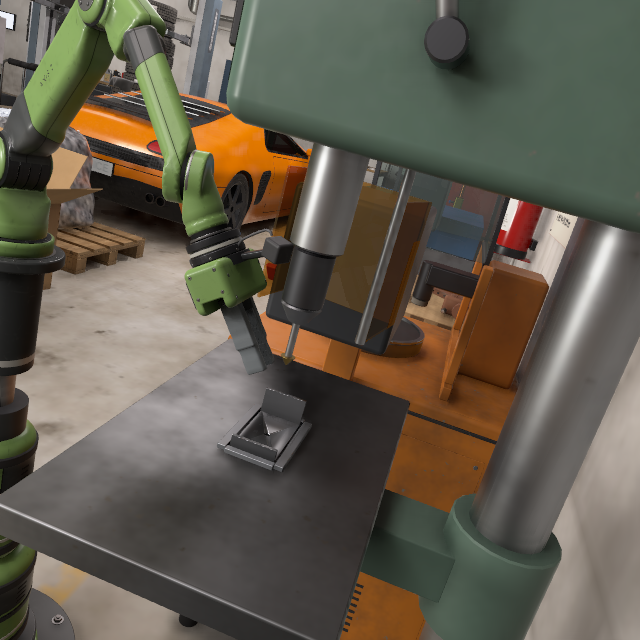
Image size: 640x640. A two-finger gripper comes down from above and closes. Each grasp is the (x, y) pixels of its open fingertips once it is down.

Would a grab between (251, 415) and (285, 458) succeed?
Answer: No

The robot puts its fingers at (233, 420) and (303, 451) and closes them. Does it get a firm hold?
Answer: Yes

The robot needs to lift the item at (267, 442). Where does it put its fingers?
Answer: [[230, 422], [305, 450]]

